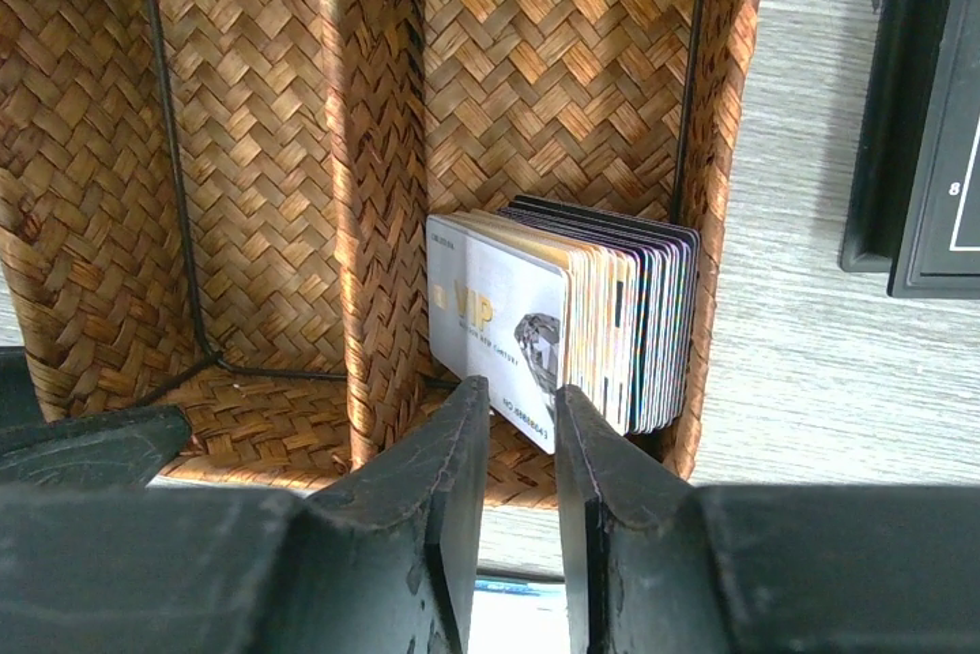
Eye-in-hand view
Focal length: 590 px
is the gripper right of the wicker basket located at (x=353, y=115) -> Yep.
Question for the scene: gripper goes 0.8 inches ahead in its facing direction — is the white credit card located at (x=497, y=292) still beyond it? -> Yep.
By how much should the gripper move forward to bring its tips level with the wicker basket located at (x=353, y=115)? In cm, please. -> The wicker basket located at (x=353, y=115) is 5.1 centimetres ahead.
